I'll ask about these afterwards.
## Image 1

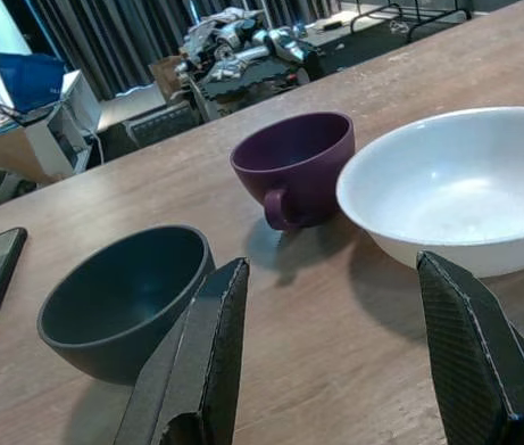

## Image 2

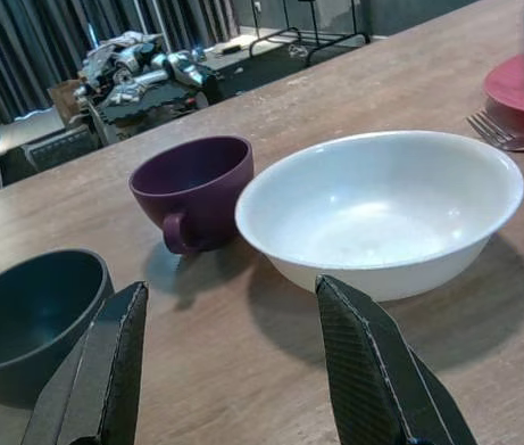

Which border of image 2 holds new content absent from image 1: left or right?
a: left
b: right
b

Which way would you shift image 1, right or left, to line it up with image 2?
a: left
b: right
a

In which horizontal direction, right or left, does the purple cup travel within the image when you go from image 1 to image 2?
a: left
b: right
a

